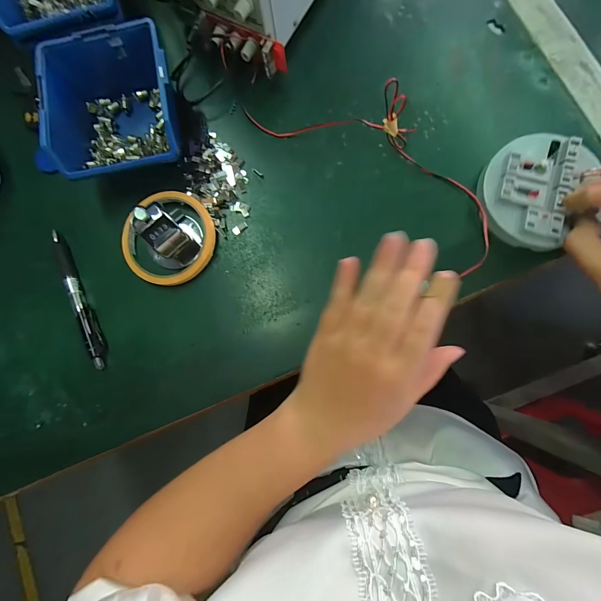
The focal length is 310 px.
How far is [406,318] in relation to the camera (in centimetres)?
20.7

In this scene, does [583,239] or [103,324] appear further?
[103,324]

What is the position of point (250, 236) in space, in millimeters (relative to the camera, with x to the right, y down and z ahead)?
(-49, -62, 304)

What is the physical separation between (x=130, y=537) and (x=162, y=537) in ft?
0.093

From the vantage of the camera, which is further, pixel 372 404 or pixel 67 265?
pixel 67 265

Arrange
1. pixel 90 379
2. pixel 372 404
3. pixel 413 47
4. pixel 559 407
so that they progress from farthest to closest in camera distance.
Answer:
pixel 559 407 > pixel 413 47 > pixel 90 379 > pixel 372 404

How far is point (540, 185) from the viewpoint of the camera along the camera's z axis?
0.888ft

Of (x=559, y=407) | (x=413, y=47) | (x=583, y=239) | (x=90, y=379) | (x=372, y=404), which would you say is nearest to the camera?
(x=372, y=404)

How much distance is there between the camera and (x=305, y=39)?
1.105 feet

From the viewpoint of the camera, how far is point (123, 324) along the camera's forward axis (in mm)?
300

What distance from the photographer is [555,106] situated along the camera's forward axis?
0.298 m

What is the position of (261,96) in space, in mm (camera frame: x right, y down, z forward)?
(-41, -215, 326)

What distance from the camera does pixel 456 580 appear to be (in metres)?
0.170

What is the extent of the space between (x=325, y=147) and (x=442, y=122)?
119 mm

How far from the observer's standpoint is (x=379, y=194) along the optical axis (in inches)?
11.98

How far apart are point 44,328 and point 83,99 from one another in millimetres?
230

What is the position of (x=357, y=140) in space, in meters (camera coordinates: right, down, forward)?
(0.057, -0.160, 0.309)

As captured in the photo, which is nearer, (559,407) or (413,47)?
(413,47)

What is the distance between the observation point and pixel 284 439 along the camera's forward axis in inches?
9.21

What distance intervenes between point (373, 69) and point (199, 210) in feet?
0.752

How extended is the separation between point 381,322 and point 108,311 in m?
0.261

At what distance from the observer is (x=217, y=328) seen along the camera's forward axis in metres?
0.324

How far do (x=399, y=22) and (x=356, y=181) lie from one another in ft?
0.604
